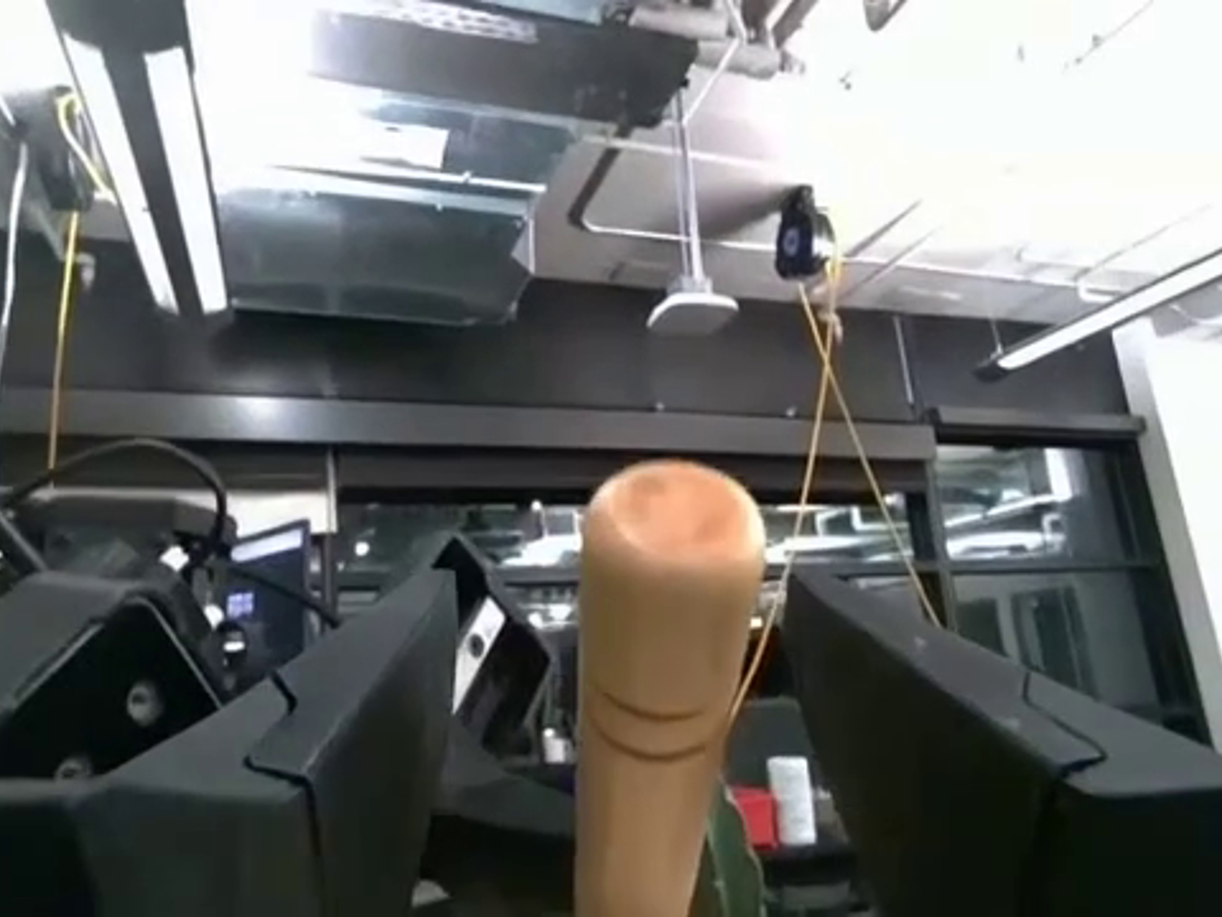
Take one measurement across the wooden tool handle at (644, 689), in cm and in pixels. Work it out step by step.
Actual size ≈ 1.6 cm
Edges: (579, 685), (734, 695)
Size in the image = √((734 - 579)² + (695 - 685)²) = 155 px
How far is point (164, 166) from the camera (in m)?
1.881
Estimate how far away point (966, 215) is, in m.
3.670
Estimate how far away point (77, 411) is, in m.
3.138
